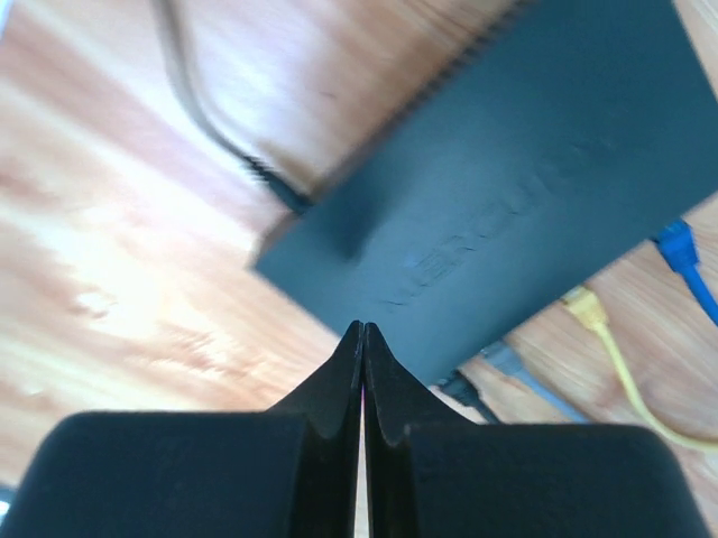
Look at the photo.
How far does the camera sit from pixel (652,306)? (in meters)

It's about 0.216 m away.

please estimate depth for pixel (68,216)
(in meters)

0.178 m from the camera.

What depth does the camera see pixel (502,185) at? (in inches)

Its depth is about 6.0 in.

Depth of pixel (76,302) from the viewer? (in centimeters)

Pixel (76,302) sits about 20.0 cm away.

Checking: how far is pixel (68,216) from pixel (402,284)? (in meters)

They're about 0.139 m apart.

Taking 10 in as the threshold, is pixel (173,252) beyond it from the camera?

no

